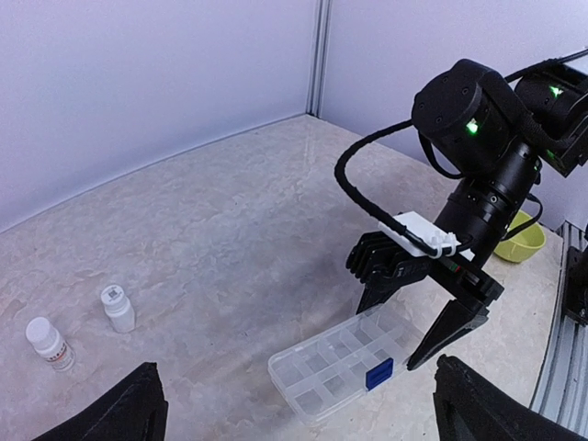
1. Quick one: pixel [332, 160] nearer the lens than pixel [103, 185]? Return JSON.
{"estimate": false}
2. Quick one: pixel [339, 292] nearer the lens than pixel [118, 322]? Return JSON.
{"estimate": false}
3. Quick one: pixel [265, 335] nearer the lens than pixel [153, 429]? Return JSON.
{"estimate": false}
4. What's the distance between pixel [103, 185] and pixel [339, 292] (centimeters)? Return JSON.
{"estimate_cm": 45.9}
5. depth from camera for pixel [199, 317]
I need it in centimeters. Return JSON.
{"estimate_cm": 33.1}
